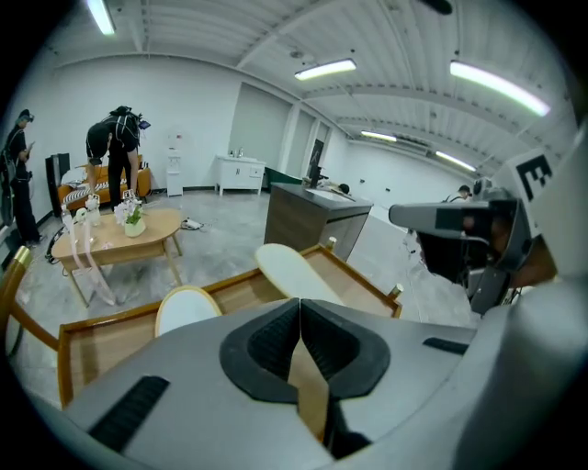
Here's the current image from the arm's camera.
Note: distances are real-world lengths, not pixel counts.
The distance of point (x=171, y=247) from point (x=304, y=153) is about 436 centimeters.
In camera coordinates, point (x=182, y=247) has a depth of 113 centimeters.
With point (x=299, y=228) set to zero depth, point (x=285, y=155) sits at 282 centimeters.
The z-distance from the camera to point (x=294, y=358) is 17 centimeters.
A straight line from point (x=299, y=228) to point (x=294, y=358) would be 65 centimeters long.
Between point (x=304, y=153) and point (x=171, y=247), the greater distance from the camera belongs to point (x=304, y=153).
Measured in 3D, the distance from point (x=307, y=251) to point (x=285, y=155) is 392 centimeters.
